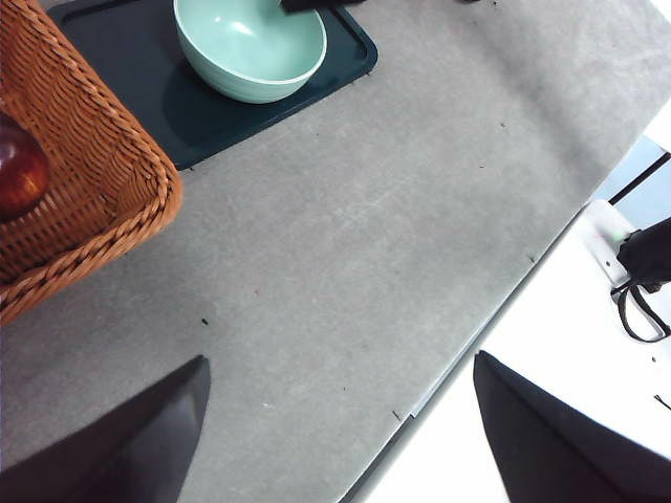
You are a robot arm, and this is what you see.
Operator: If the wicker basket @ (x=115, y=189) were nudged away from the picture's centre line, which way would it travel, right or left?
a: right b: left
Robot: b
Operator: If the image centre were the origin and the x-axis pointed left, would the wicker basket @ (x=115, y=189)'s x value be negative or positive?
a: negative b: positive
Robot: b
Operator: Were the photo reflected across its vertical midline, where would the red apple @ (x=24, y=165) end up, left or right?
a: right b: left
Robot: a
